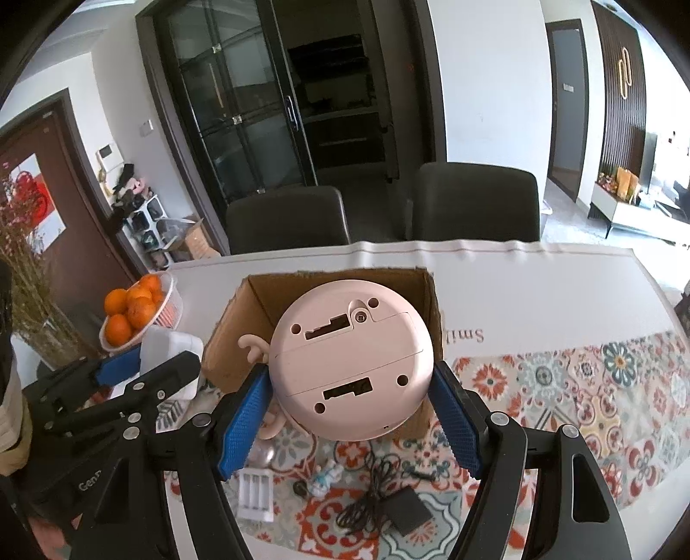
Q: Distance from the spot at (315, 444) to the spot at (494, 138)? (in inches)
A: 56.0
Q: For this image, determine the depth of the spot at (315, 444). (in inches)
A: 12.2
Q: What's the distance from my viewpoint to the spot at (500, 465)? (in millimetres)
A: 52
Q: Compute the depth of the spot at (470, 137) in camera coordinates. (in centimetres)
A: 103.0
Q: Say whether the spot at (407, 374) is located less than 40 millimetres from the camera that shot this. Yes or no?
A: no
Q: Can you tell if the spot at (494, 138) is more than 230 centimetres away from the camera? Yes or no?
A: no
